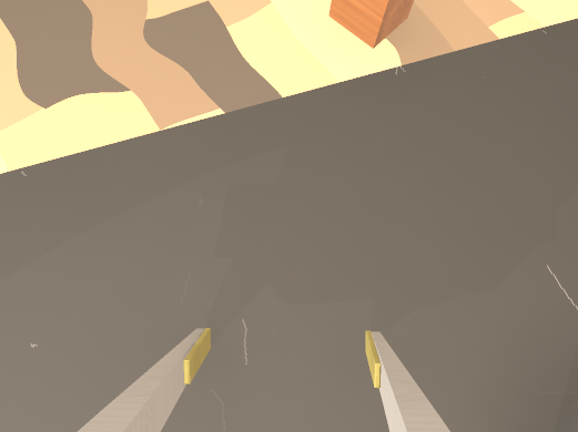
Compute the distance along the gripper's forward axis from the finger tips to pixel (416, 156). Use cm. Round it.
5 cm
Left/right offset of pixel (416, 156) with respect to the end effector, in cm? Round it.
5 cm right
Does the end effector have to travel left to line up with pixel (75, 20)? Answer yes or no.
Yes
How far does the hand need to go straight ahead to be even with pixel (75, 20), in cm? Round it.
7 cm
Calculate the tool-frame translation, excluding approach, that aligns the gripper with pixel (12, 114). Use cm. Round it.
11 cm left and 8 cm up
Tell me whether the jaws would still fall short of pixel (12, 114) once pushed 8.8 cm along their axis. Answer yes or no.
No
Where does pixel (416, 156) lie vertically with respect to the gripper's line of approach, according to the wrist camera, in cm? Round it.
6 cm up
Estimate the vertical offset, in the gripper's frame, from the end-effector axis to pixel (75, 20). Use cm. Round it.
12 cm up
